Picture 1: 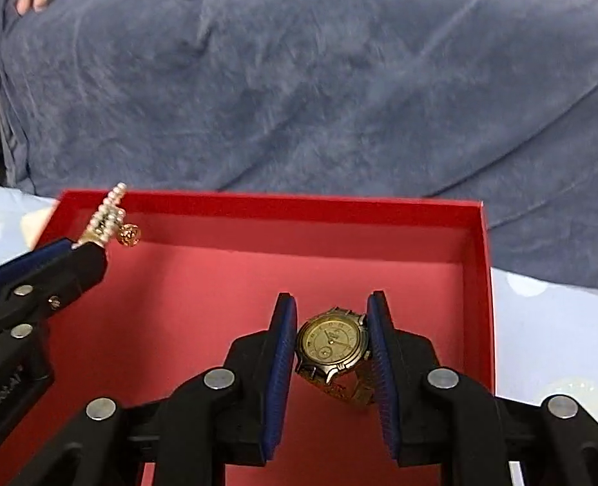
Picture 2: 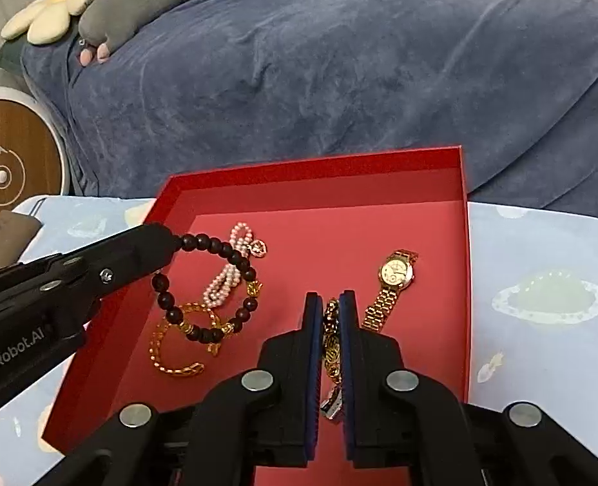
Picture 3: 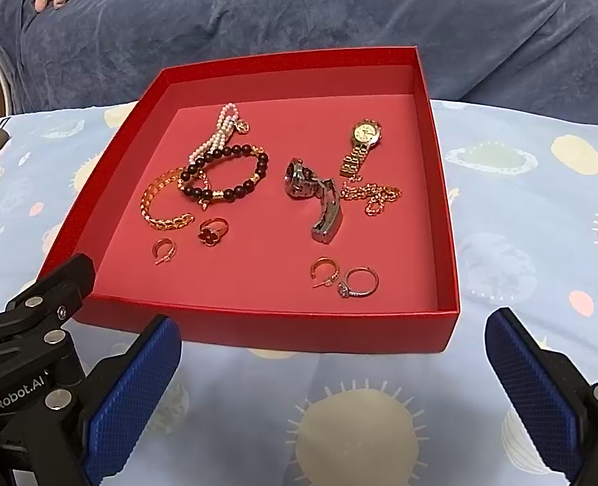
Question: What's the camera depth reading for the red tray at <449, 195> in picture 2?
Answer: Approximately 265 mm

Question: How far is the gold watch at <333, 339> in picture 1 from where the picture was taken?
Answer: Approximately 111 mm

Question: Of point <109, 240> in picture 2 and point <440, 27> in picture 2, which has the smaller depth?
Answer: Point <109, 240> in picture 2

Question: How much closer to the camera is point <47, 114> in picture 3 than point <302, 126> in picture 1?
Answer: 191 mm

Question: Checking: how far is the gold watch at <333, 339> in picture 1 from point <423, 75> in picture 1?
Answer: Approximately 491 mm

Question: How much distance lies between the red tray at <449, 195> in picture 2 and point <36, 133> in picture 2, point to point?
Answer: Approximately 1192 mm

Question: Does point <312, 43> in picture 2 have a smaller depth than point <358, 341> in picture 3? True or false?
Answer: False

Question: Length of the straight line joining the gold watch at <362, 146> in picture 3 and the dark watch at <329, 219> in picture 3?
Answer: Approximately 75 mm

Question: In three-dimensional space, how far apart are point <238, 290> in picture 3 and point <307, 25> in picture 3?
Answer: Approximately 611 mm

